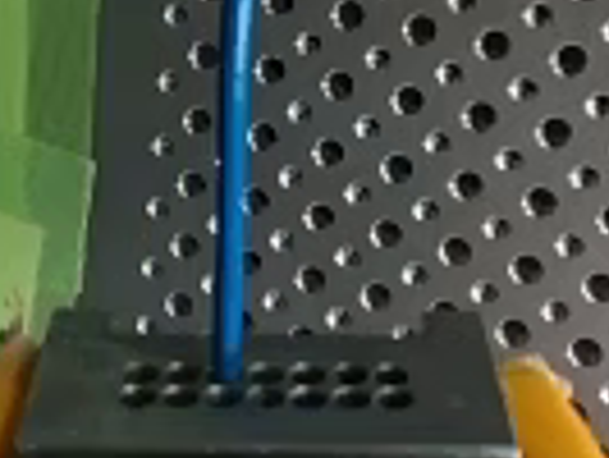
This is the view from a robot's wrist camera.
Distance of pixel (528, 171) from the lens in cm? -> The depth is 37.1 cm.
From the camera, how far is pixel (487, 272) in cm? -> I'd say 38.5 cm.
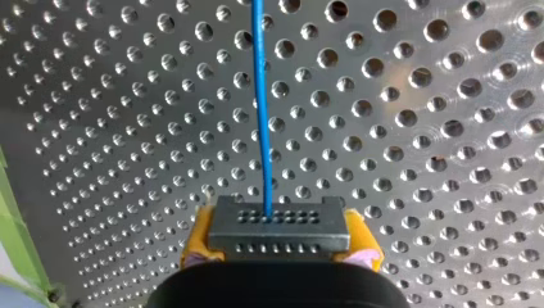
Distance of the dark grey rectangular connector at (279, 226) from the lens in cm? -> The depth is 11.4 cm.
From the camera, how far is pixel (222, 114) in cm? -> I'd say 20.8 cm.
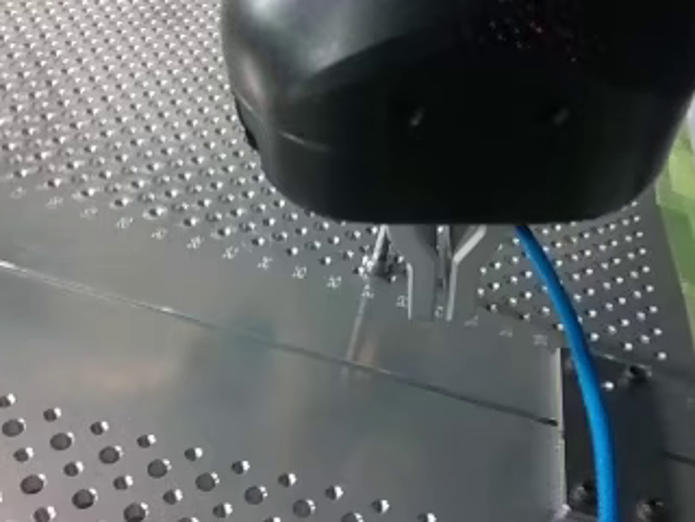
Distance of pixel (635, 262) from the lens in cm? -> The depth is 43.2 cm.
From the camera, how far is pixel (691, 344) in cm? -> I'd say 37.9 cm.
